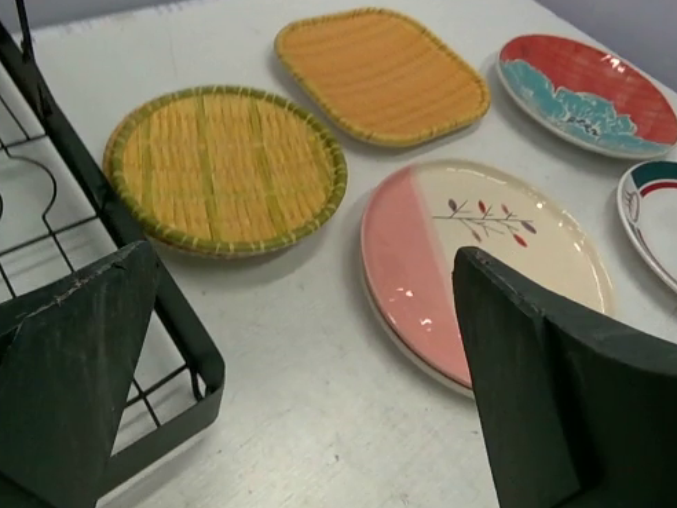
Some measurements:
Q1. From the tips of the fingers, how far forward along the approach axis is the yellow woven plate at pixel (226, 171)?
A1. 20.2 cm from the fingertips.

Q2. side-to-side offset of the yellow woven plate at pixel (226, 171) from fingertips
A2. From here, 7.1 cm to the left.

